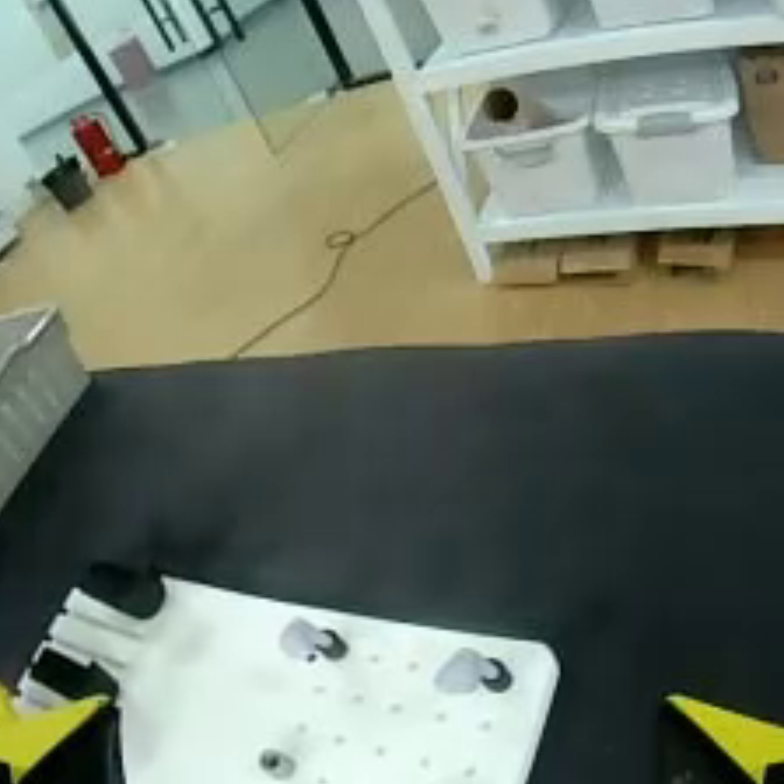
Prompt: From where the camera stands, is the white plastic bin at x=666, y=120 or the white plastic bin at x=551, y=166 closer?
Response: The white plastic bin at x=666, y=120 is closer to the camera.

